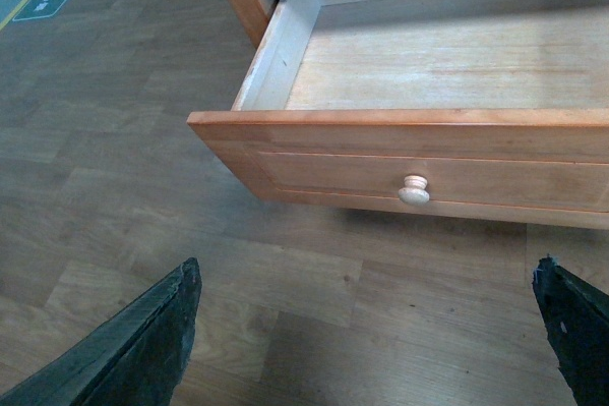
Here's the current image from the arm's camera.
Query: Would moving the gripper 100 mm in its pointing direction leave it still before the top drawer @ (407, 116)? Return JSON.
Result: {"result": true}
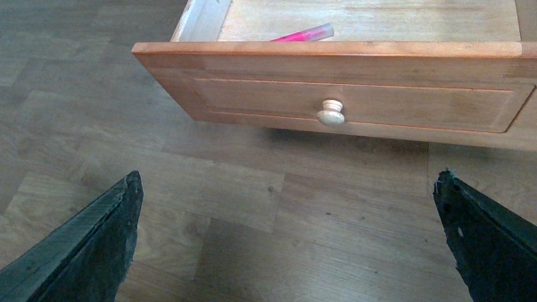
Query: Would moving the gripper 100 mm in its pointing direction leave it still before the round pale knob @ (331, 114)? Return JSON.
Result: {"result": true}
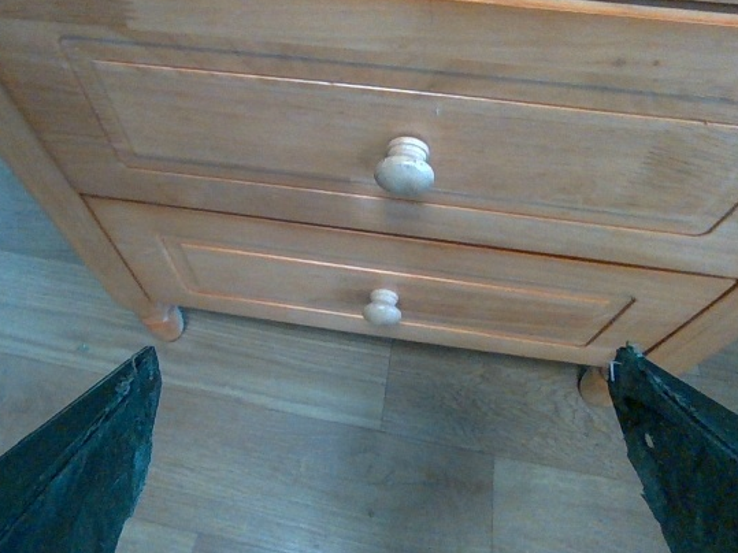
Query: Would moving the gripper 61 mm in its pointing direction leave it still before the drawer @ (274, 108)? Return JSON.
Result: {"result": true}
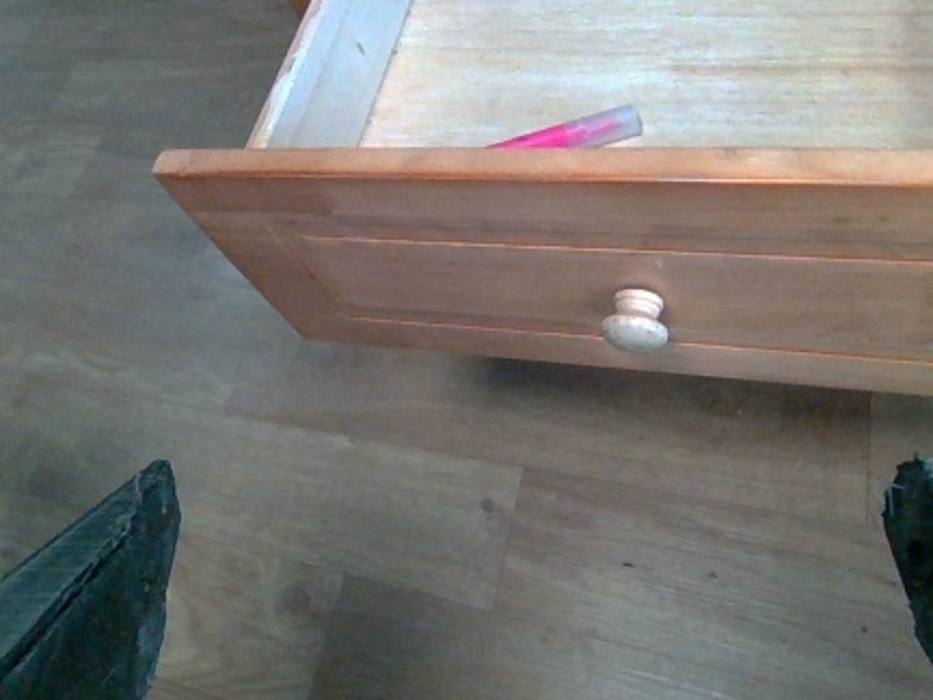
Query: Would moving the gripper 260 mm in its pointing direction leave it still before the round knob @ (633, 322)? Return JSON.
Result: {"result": false}
